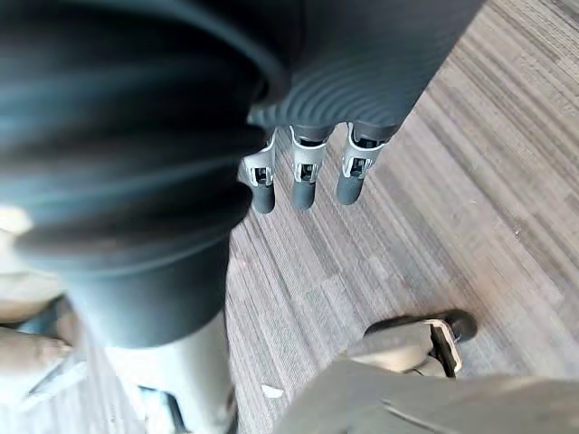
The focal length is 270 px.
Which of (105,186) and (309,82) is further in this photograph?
(309,82)

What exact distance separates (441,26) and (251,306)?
2.203ft

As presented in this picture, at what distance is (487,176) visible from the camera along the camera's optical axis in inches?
20.05

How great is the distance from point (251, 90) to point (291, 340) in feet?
2.088

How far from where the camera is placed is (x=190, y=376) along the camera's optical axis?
76 millimetres

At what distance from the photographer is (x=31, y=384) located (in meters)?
1.033

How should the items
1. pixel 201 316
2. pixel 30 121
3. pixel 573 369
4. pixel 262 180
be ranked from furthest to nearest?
pixel 573 369, pixel 262 180, pixel 201 316, pixel 30 121

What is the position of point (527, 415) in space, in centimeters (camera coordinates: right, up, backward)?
(13.0, -10.0, -14.2)

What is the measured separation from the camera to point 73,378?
960 mm

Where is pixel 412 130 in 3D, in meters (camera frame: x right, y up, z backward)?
(0.271, 0.207, -0.576)

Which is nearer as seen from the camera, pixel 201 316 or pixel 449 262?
pixel 201 316

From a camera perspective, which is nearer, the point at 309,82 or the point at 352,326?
the point at 309,82

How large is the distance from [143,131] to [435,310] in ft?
1.920

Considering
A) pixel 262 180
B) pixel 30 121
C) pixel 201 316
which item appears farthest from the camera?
pixel 262 180

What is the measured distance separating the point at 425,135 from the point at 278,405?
0.671 meters

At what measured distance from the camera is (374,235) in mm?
579

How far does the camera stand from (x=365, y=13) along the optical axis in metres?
0.058

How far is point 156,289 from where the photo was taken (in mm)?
61

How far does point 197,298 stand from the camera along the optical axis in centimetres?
6.8

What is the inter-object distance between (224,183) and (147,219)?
18 mm

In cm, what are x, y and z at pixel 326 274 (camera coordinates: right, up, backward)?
(9.5, -10.3, -61.1)

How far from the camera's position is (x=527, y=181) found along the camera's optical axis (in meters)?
0.483

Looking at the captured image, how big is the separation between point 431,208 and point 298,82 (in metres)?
0.552
